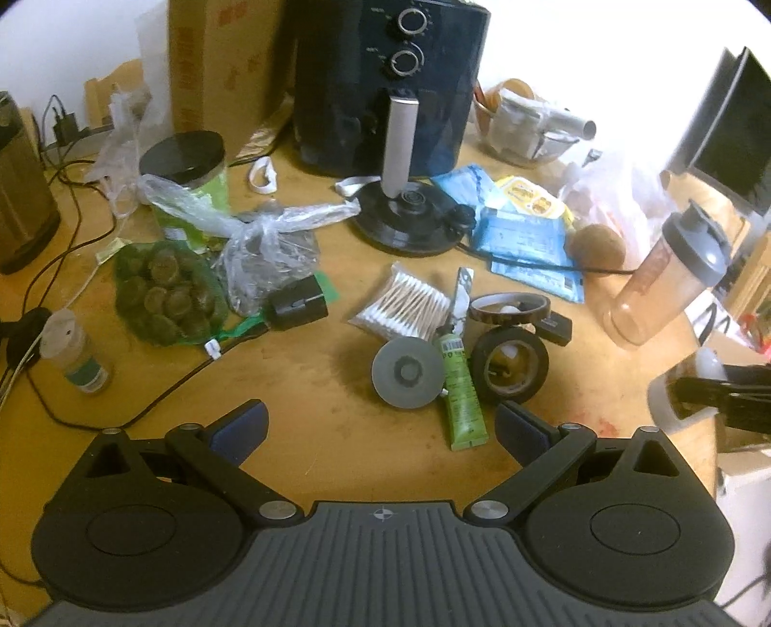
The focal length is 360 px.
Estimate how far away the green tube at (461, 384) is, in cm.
32.2
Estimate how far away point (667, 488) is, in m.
0.052
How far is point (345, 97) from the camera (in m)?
0.392
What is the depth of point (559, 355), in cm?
37.7
